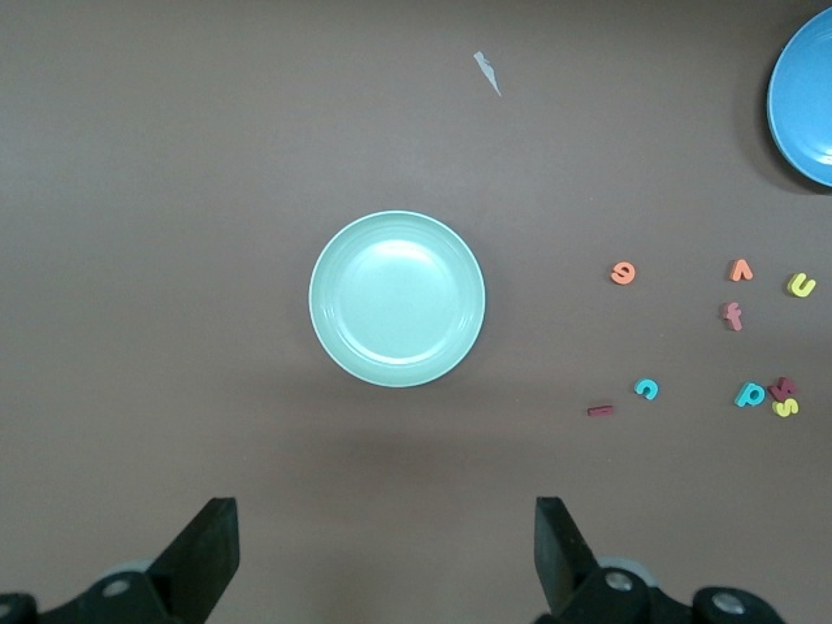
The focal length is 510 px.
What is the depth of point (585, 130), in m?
0.566
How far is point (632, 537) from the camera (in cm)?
61.4
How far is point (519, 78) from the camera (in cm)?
56.2
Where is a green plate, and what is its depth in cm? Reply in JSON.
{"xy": [397, 289], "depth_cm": 58.0}
